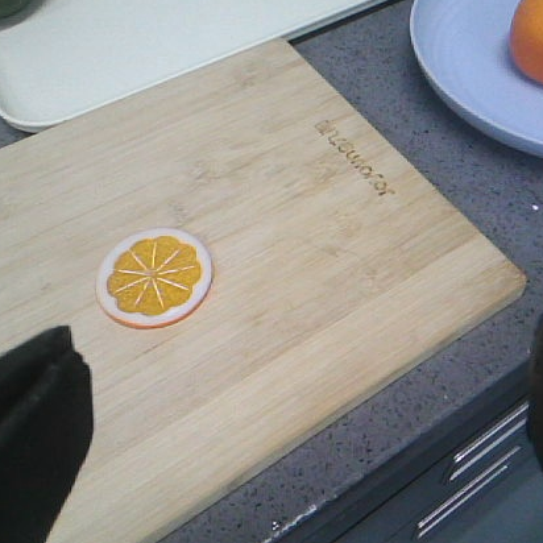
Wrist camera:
- the orange slice grip opening: 0.06 m
- Euclidean the orange slice at pixel x=154, y=277–the cutting board at pixel x=349, y=270: 0.10 m
